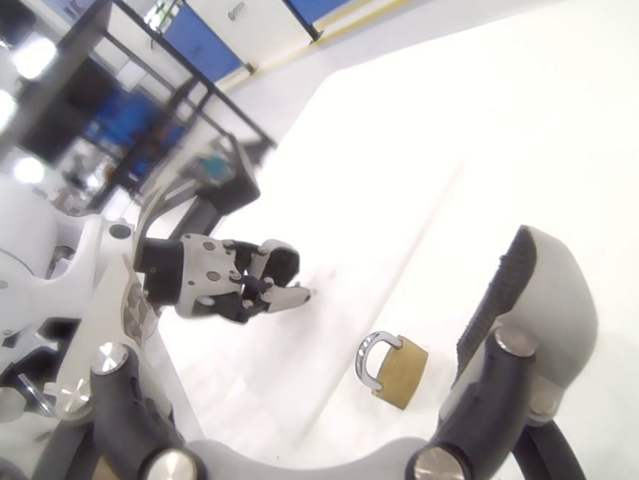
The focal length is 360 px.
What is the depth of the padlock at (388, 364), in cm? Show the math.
True size ≈ 4.4 cm
Endpoints: (373, 395), (403, 337)
Apparent size = sqrt((403 - 373)^2 + (395 - 337)^2) = 65 px
Distance from the camera = focal length * true size / apparent size = 360 * 4.4 / 65 = 24.4 cm
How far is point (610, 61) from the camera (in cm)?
27.6
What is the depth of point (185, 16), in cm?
323.3
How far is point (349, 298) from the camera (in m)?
0.342
